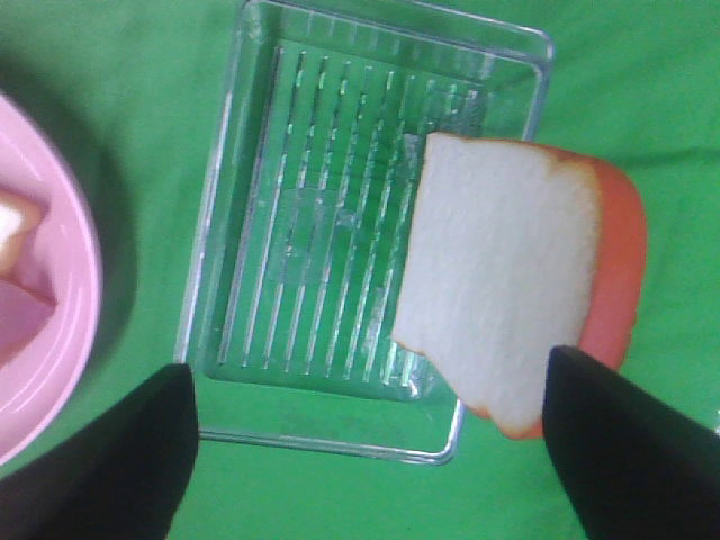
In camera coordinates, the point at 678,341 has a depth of 334 millimetres.
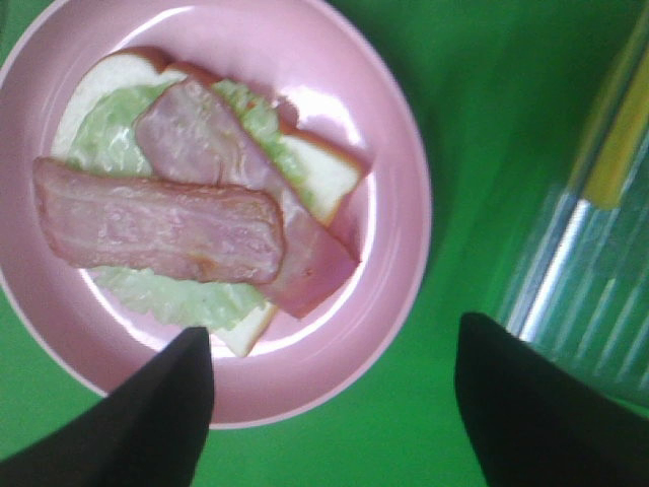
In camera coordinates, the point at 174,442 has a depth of 94 millimetres.
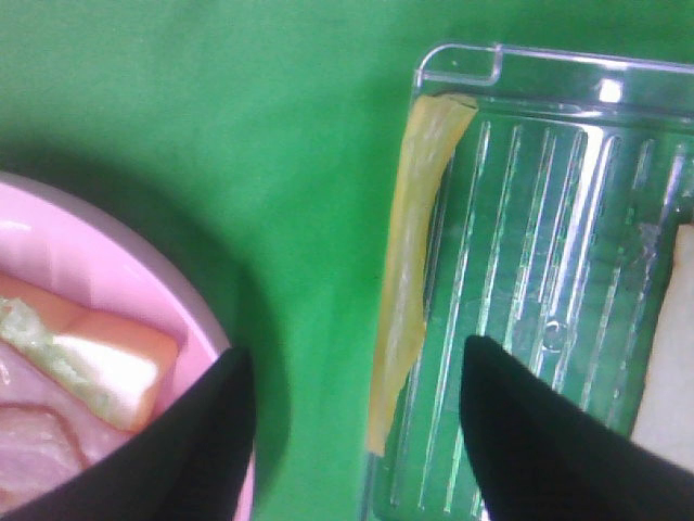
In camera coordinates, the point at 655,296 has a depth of 201 millimetres.
